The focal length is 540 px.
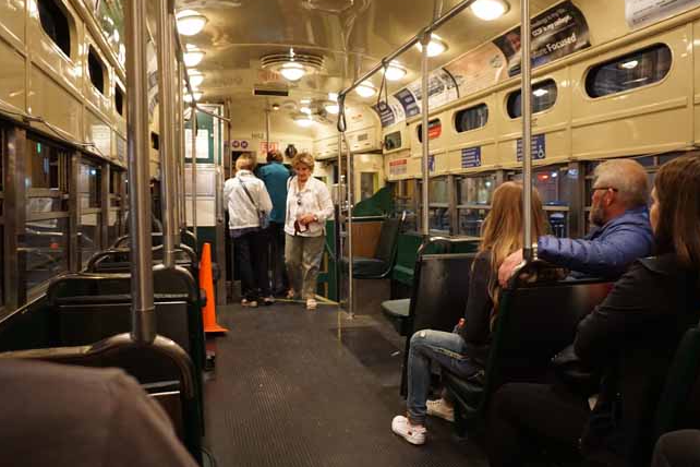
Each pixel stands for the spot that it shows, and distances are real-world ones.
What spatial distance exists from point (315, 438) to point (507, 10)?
422cm

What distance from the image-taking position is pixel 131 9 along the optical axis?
1.07 meters

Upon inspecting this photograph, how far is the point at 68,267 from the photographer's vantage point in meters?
3.34

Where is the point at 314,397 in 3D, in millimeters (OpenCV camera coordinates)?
(-230, 1072, 3535)

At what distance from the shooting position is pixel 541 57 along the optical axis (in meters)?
5.00

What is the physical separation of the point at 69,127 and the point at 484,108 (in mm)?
4583

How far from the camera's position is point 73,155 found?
3.23m

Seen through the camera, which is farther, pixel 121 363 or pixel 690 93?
pixel 690 93

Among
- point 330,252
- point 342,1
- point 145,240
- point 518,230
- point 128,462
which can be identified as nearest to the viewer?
point 128,462

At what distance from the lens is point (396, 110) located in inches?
341

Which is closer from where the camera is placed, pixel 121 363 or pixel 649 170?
pixel 121 363

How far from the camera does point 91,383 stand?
426 millimetres

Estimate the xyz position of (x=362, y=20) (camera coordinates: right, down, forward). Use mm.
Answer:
(128, -2155, 5447)

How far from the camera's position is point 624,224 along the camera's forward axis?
2211 mm

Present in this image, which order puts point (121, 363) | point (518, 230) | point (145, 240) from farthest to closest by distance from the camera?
1. point (518, 230)
2. point (121, 363)
3. point (145, 240)

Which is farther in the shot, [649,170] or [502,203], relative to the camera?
[649,170]

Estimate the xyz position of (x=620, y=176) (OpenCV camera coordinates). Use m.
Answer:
(1.18, -0.25, 2.32)

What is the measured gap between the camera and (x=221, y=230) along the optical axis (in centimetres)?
629

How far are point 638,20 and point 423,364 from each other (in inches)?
120

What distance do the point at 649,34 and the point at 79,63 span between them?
3.85 meters

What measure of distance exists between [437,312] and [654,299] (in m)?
1.64

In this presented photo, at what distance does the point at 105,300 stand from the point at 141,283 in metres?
1.11

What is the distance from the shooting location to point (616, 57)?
4.19 m
